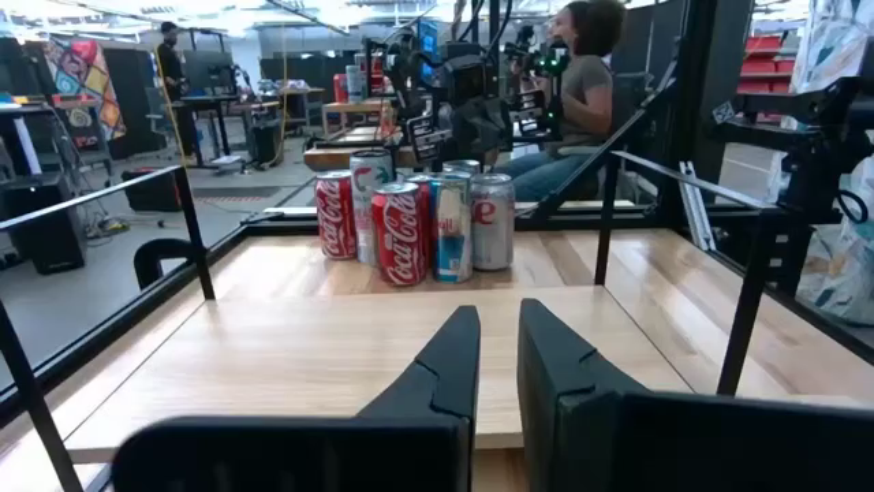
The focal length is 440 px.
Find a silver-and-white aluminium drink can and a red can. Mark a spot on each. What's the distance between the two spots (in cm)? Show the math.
Silver-and-white aluminium drink can: pixel (493, 193), depth ≈ 56.5 cm
Red can: pixel (335, 211), depth ≈ 63.2 cm
Gap across the image ≈ 21.9 cm
Depth gap = 63.2 - 56.5 = 6.7 cm
Total distance = √(gap across the image² + depth gap²) = √(21.9² + 6.7²) = 22.9 cm
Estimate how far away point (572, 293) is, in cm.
44.6
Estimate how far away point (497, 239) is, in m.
0.587
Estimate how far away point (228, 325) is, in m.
0.402
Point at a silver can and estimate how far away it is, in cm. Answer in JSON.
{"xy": [454, 166], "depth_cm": 60.6}
